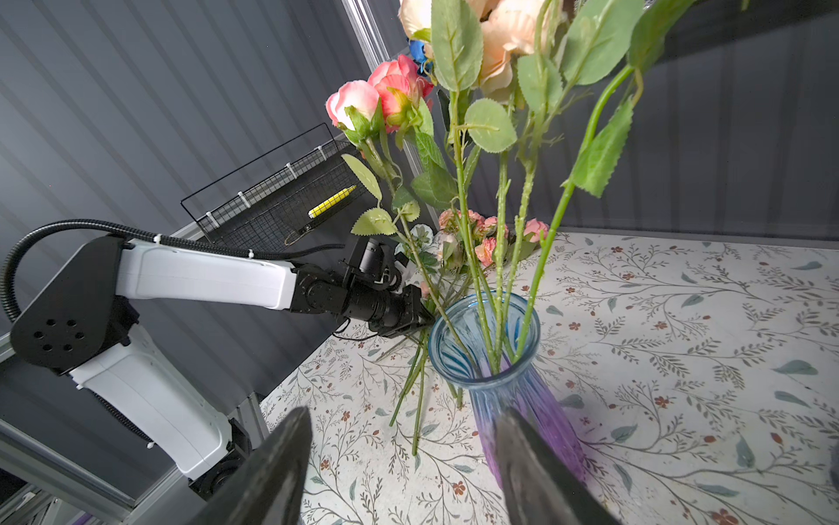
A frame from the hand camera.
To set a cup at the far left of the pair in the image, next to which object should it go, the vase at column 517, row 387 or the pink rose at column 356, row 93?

The pink rose.

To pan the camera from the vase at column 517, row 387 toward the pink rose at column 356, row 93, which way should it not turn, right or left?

Right.

